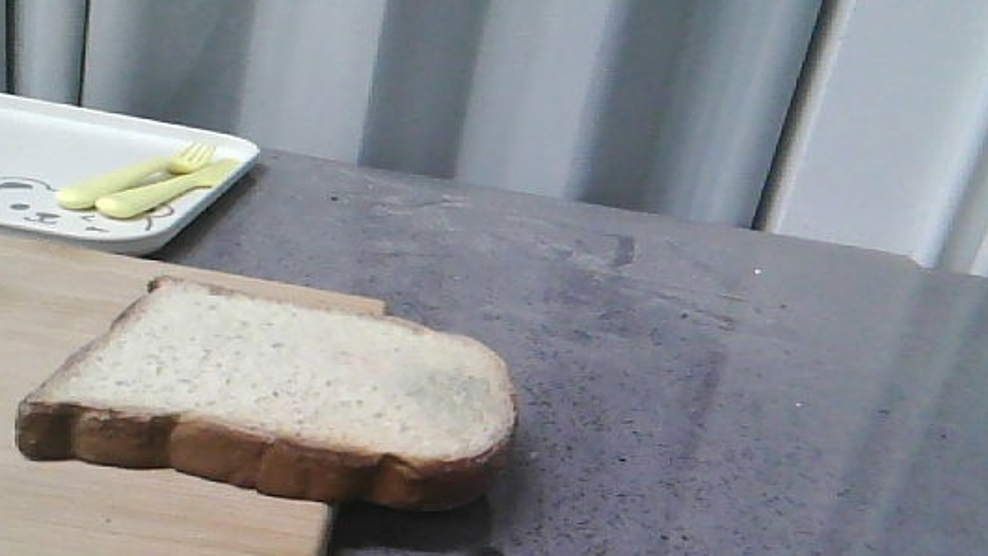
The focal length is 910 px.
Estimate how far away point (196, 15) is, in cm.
72.1
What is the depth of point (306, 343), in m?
0.316
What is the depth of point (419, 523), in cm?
28.7
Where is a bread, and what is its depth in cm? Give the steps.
Location: (281, 398)
Endpoints: (66, 363), (511, 430)
Size in pixels = sqrt((511 - 66)**2 + (430 - 363)**2) = 450 px
Real size ~ 13.5 cm
Distance = focal length * real size / size in pixels = 910 * 13.5 / 450 = 27.3 cm
